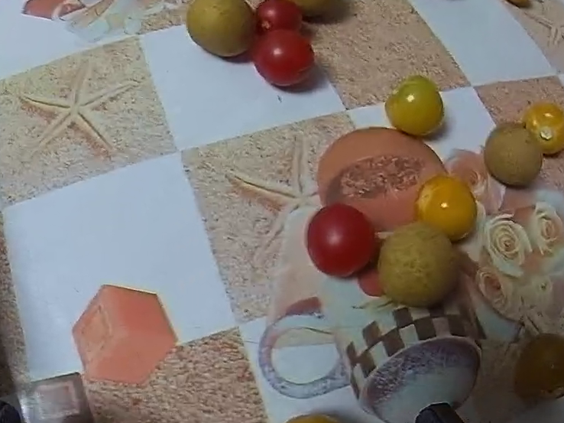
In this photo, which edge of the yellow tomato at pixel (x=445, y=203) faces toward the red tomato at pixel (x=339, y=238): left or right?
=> left
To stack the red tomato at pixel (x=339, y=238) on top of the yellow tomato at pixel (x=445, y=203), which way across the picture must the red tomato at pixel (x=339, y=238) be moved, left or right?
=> right
